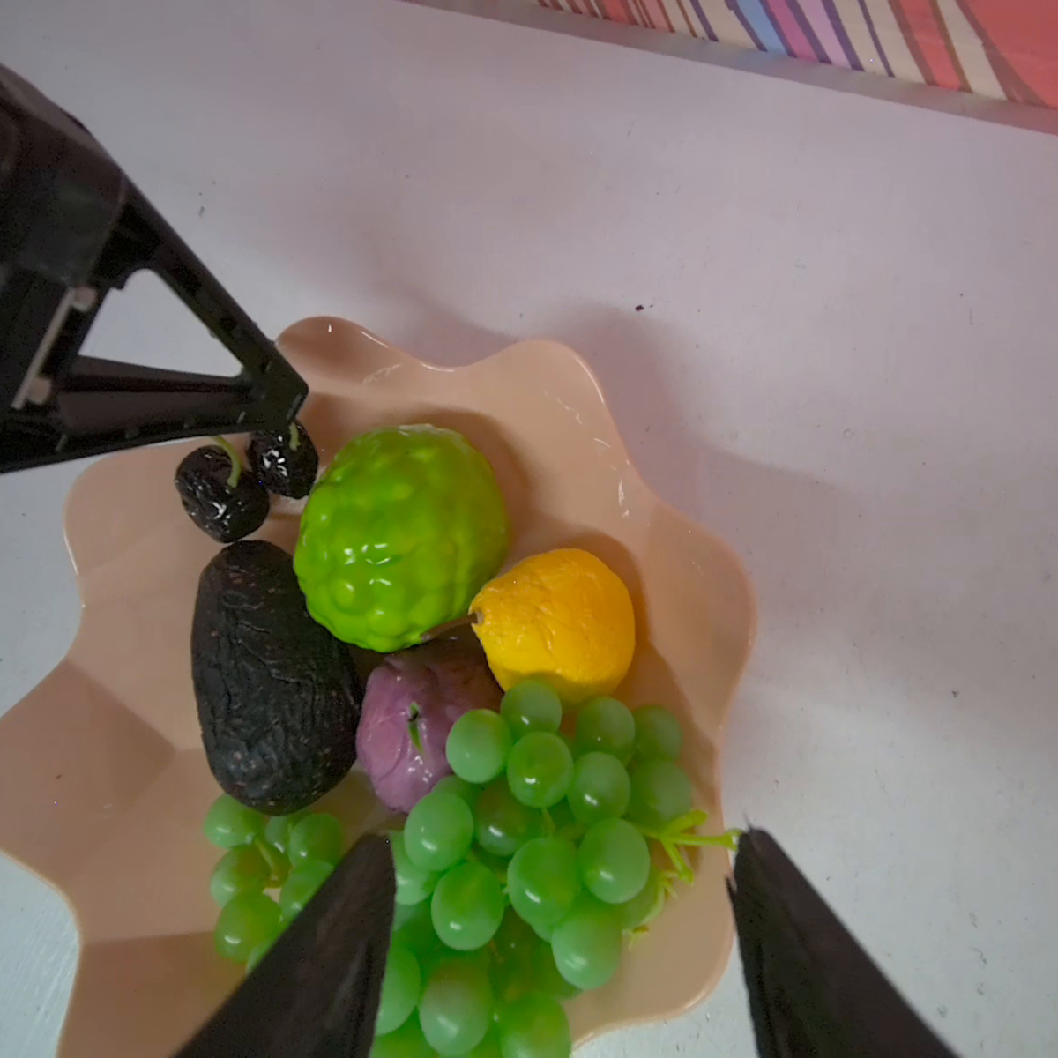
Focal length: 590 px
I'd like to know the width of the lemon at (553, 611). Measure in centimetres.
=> ~5.1 cm
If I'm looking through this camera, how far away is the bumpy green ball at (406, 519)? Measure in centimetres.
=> ~18.2 cm
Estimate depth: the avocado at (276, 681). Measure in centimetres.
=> ~19.6 cm
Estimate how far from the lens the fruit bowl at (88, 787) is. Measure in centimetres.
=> ~20.5 cm
